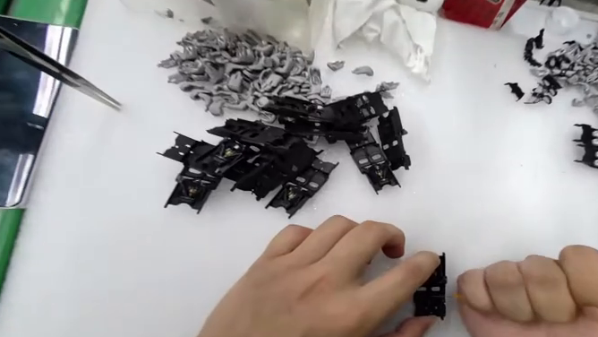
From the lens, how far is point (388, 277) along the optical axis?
138 millimetres

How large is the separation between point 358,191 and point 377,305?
4.18 inches

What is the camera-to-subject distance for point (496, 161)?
0.677 ft

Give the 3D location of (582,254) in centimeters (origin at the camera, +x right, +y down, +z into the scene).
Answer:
(14.8, 5.9, 11.2)

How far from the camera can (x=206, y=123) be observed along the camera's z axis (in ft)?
0.731

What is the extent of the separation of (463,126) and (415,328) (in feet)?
0.662

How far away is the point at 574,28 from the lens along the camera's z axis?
0.843 feet

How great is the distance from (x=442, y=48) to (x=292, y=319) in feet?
0.940

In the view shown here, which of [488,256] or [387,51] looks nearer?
[488,256]

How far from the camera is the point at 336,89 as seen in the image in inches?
8.94

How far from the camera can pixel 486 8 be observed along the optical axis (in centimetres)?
22.8

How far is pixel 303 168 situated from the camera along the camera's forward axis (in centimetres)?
20.5

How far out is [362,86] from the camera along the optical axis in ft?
0.748

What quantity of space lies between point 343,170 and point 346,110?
0.056 meters

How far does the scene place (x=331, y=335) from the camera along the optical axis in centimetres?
12.1

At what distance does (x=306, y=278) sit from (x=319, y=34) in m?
0.227

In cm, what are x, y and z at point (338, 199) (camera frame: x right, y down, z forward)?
(2.9, 3.0, 20.9)

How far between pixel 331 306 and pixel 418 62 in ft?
0.768

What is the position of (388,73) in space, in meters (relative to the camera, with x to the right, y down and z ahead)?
(0.073, -0.101, 0.232)
